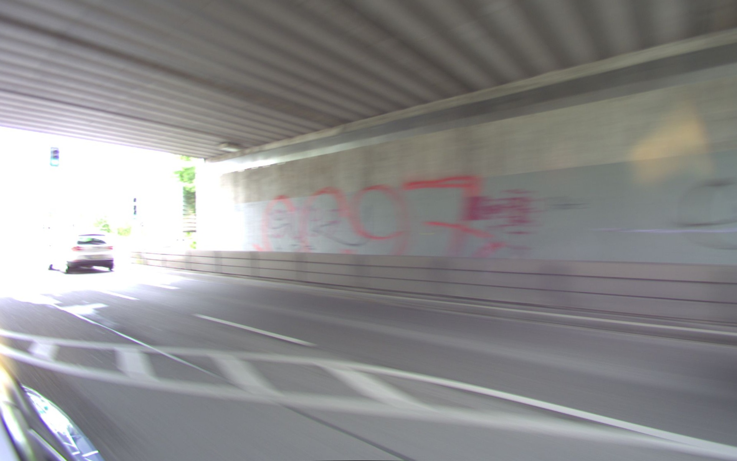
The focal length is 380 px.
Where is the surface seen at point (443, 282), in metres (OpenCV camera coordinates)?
(1.57, 1.02, 7.49)

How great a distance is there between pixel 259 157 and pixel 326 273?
26.0 ft

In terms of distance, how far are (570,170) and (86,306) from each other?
1079 centimetres

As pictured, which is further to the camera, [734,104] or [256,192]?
[256,192]

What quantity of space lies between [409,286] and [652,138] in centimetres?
542

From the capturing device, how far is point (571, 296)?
6118 mm

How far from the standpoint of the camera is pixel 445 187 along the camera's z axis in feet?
33.2

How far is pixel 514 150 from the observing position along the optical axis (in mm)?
8988

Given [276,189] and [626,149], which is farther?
[276,189]

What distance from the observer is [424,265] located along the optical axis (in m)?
7.79

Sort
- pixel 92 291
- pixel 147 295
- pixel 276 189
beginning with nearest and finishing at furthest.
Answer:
pixel 147 295, pixel 92 291, pixel 276 189

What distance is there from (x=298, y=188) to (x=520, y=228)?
26.0 ft

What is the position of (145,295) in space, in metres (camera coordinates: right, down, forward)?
(-5.55, 1.63, 9.78)

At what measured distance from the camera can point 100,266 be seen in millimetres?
14669

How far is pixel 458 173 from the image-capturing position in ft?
32.5

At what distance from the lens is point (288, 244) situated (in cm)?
1423

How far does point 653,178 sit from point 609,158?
0.84 metres

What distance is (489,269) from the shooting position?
22.7 feet

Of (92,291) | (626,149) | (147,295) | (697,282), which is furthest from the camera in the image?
(92,291)

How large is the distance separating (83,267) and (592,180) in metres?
16.7

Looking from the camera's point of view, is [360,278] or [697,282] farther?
[360,278]

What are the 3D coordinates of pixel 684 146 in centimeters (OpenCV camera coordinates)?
(591, -146, 703)

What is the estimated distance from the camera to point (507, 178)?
29.8 ft
